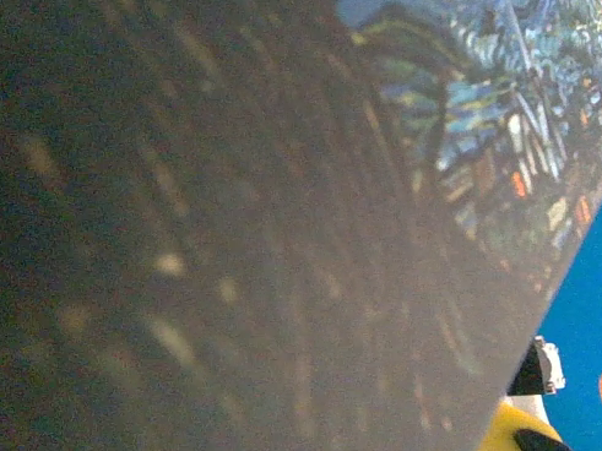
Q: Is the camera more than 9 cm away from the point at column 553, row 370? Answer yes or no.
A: Yes.
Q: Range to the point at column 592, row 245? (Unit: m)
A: It's roughly 0.563 m from the lens.
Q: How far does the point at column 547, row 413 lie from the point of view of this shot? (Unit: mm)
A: The camera is 558 mm from the point at column 547, row 413.
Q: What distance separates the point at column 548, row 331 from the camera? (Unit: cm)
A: It's 56.8 cm away.
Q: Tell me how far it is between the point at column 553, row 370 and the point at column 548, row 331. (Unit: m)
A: Around 0.412 m, point to point.
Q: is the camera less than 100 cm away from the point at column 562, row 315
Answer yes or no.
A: Yes.
